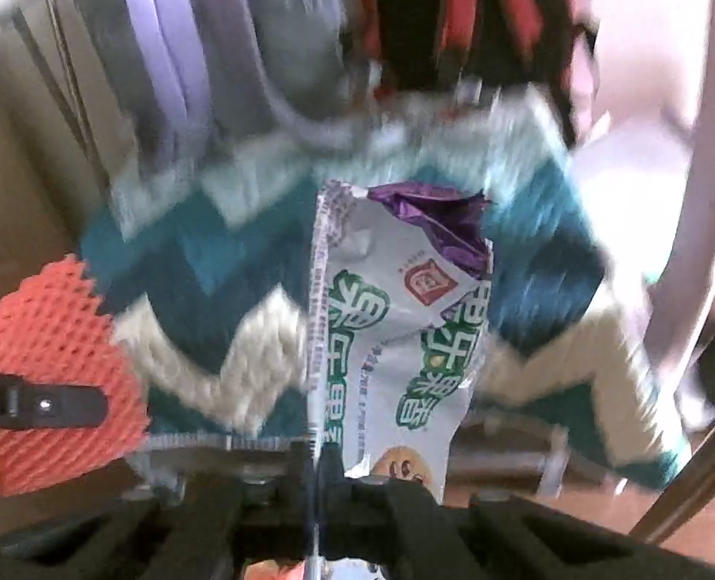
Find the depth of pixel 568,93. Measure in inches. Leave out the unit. 26.2
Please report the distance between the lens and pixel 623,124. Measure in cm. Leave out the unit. 78.5
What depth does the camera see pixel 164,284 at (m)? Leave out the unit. 0.543
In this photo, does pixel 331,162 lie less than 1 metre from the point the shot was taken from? Yes
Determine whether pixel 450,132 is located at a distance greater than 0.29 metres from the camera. Yes
